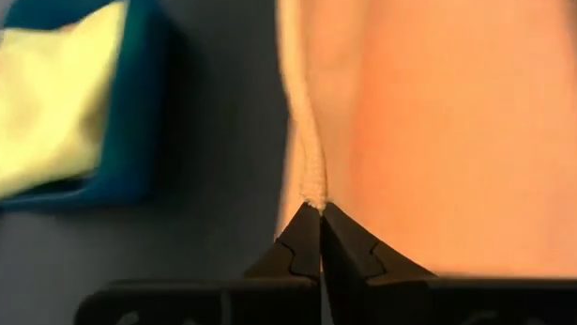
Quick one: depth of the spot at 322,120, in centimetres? 25.6 centimetres.
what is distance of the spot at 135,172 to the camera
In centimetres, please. 29.3 centimetres.
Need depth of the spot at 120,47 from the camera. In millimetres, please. 284 millimetres.
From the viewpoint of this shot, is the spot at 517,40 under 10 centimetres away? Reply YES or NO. NO.
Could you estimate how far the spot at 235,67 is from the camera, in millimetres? 316 millimetres.
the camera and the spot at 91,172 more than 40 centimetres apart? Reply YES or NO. NO.
